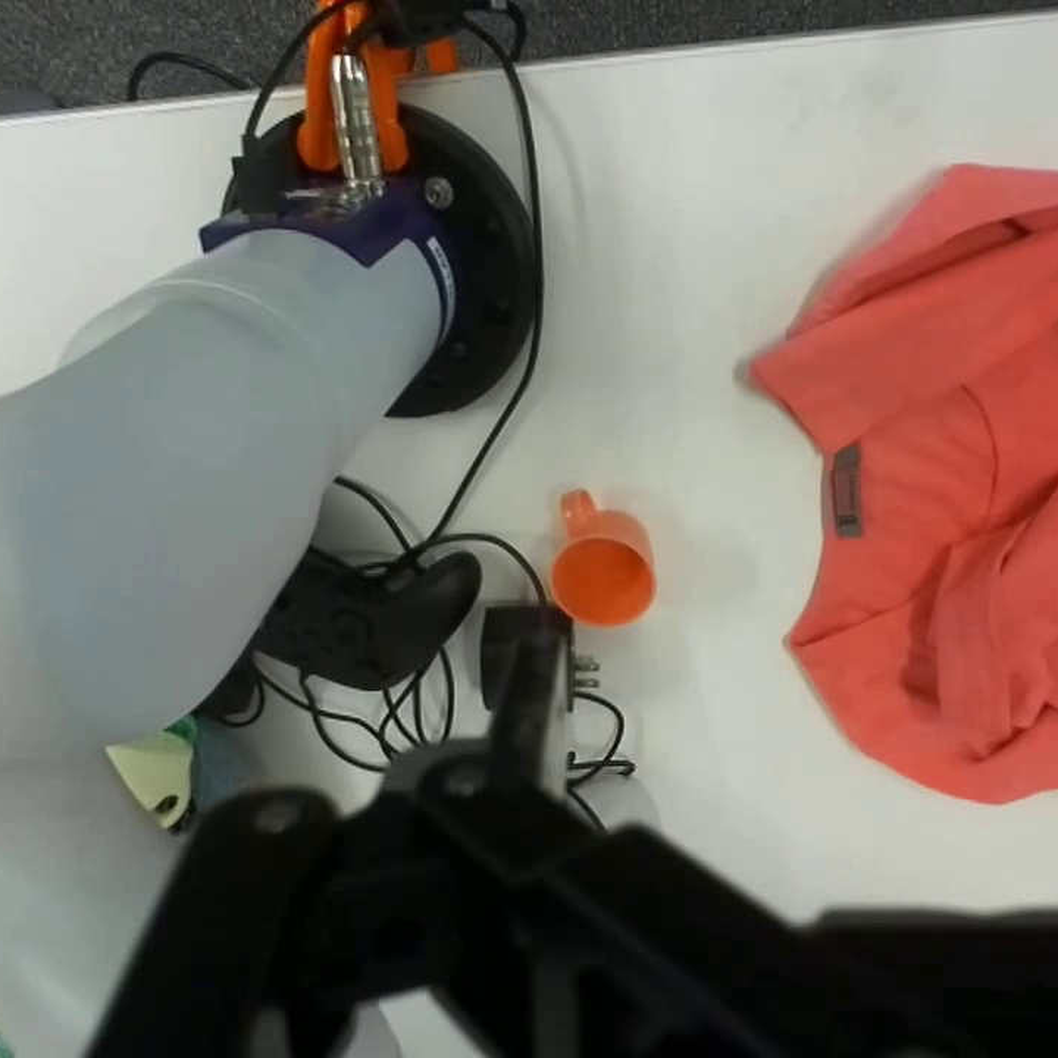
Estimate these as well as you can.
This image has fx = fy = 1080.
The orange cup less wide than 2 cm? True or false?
false

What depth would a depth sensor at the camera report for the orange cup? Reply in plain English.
Maybe 60.2 cm.

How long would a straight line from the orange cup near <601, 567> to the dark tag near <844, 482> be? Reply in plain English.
Estimated: 14.1 cm.

